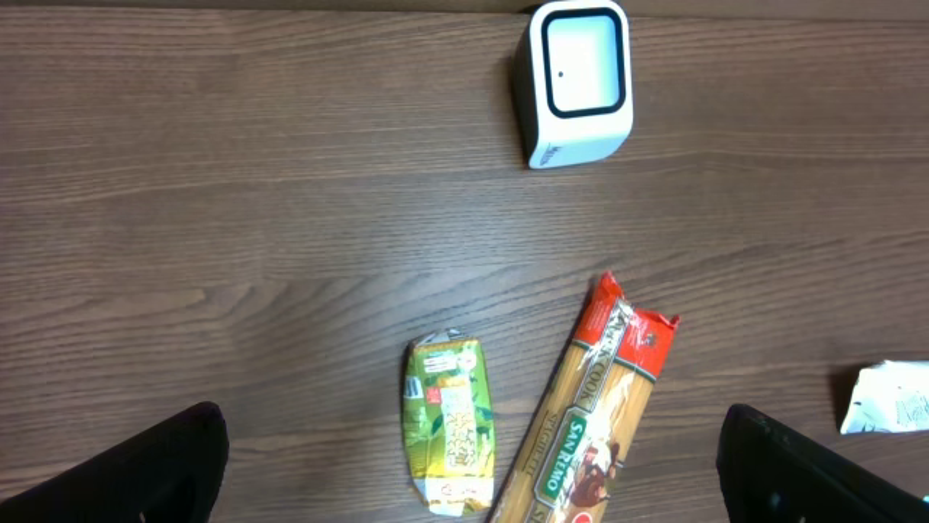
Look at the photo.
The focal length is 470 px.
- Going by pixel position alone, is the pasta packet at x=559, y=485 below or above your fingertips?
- Below.
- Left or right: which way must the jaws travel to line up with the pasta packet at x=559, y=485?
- Right.
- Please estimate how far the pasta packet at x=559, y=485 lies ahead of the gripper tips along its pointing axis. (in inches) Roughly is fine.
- ~7in.
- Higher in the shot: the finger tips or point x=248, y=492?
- The finger tips.
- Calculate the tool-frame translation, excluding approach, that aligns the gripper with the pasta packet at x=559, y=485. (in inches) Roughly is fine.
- 3in right, then 10in down.
